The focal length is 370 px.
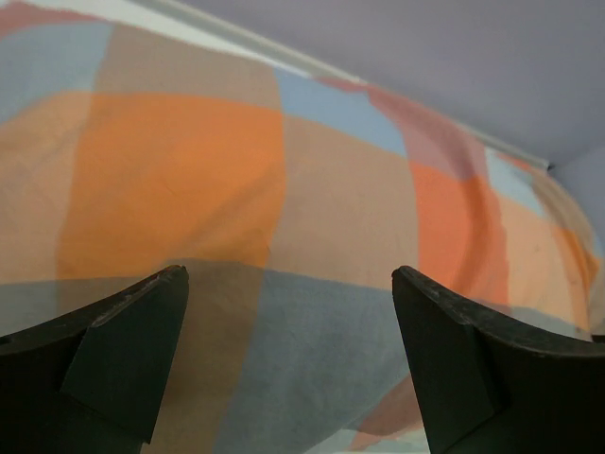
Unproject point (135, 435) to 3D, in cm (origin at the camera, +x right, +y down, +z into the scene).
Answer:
(-4.9, 5.8, 10.5)

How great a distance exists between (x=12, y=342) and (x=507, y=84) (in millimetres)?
715

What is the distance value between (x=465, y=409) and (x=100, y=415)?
0.086 metres

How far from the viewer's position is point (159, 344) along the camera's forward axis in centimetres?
12.1

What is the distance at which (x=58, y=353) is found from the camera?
2.87 inches

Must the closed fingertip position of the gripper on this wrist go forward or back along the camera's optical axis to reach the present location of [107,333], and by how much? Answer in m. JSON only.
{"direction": "back", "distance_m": 0.059}

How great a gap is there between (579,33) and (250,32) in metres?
0.460

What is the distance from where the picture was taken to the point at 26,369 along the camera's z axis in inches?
2.55

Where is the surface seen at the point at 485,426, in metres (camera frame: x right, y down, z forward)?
(0.038, 0.041, 0.077)

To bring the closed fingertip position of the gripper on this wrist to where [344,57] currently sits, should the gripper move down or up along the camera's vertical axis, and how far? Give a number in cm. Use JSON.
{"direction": "up", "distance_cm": 28.1}

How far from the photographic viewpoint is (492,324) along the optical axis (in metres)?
0.085

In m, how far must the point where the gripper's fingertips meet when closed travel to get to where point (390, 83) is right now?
0.548

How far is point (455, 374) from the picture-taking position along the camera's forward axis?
0.091 metres

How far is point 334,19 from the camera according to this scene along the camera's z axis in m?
0.495

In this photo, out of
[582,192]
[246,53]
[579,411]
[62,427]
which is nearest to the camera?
[579,411]

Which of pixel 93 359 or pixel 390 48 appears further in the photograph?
pixel 390 48

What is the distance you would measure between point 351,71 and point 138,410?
0.579 metres

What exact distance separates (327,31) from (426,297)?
50.1 cm

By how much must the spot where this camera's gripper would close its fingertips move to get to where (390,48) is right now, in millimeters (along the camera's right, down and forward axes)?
(132, -287, 392)

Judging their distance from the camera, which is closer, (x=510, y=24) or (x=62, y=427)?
(x=62, y=427)

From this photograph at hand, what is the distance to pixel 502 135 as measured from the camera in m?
0.734

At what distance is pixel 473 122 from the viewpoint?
69.9cm

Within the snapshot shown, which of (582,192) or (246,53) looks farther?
(582,192)

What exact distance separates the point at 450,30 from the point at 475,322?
1.788 ft

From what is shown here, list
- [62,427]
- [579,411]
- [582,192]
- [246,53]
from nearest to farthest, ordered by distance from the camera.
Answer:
[579,411] < [62,427] < [246,53] < [582,192]

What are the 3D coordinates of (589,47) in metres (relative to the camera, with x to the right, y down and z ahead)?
(0.416, -0.270, 0.537)

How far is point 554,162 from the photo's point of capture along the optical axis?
81.5 centimetres
